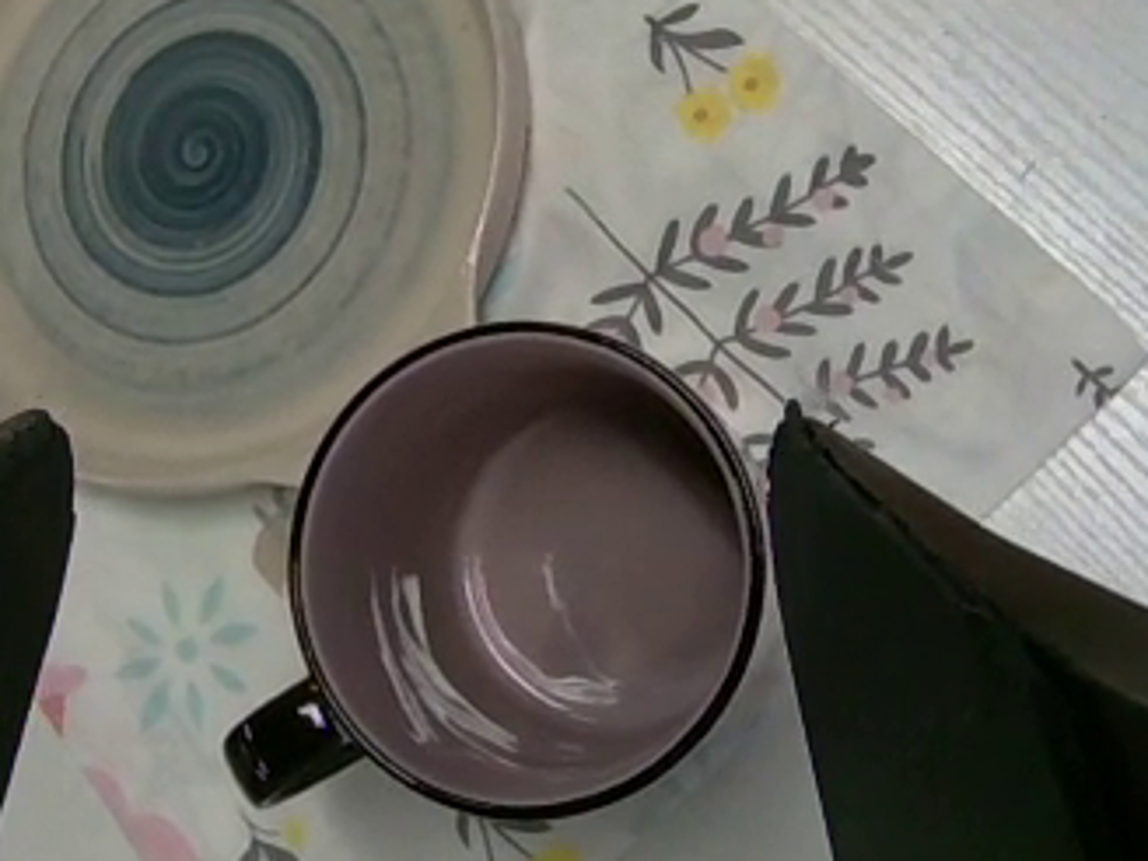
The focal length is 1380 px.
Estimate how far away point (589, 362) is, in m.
0.26
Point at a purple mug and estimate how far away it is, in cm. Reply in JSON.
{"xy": [530, 575], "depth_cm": 32.6}
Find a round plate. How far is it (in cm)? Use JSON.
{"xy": [197, 138], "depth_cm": 37.3}
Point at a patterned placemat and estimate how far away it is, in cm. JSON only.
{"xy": [862, 278], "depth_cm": 32.0}
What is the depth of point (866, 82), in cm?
32.9
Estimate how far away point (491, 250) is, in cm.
33.9
